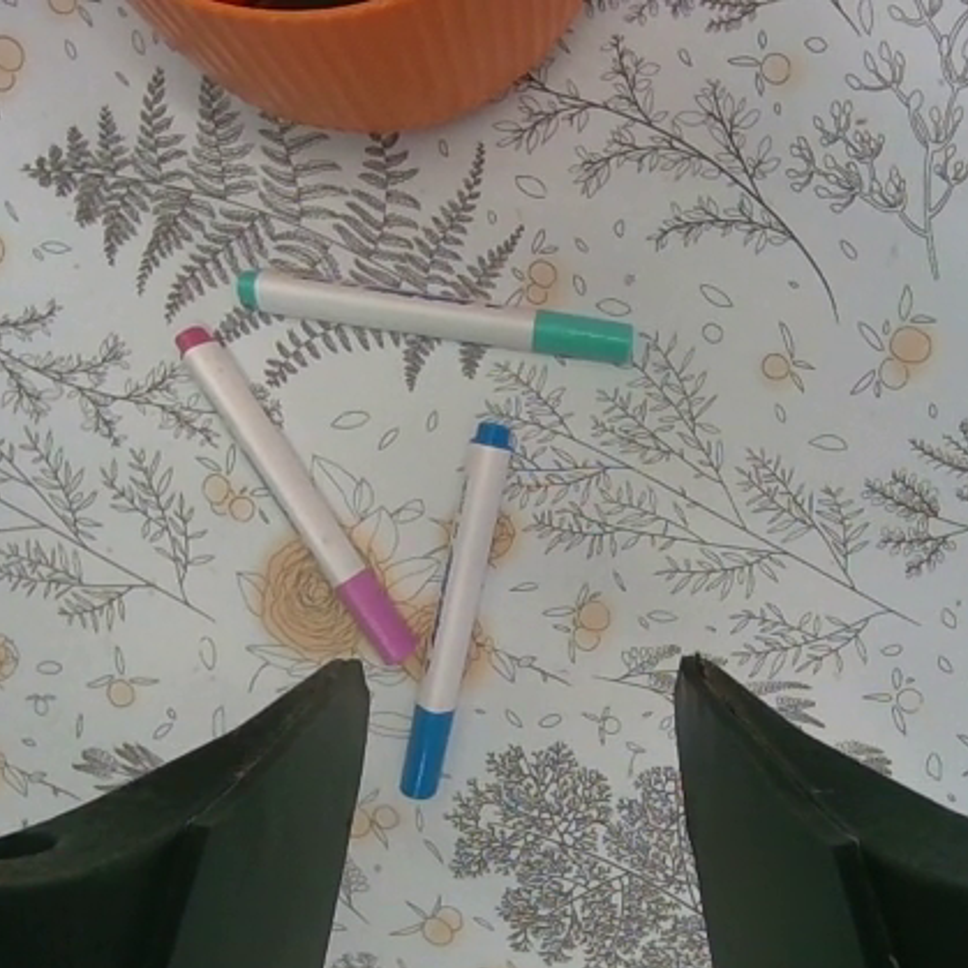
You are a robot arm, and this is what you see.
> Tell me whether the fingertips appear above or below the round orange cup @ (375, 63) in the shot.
The fingertips appear below the round orange cup @ (375, 63) in the shot.
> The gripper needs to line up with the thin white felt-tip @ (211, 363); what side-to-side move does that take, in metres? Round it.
It comes to 0.10 metres left.
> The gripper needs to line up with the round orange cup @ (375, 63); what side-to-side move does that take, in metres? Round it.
It comes to 0.03 metres left.
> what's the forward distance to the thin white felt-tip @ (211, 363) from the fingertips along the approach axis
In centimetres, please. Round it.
Roughly 15 centimetres ahead of the tips.
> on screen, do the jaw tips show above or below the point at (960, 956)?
The jaw tips appear above the point at (960, 956) in the picture.
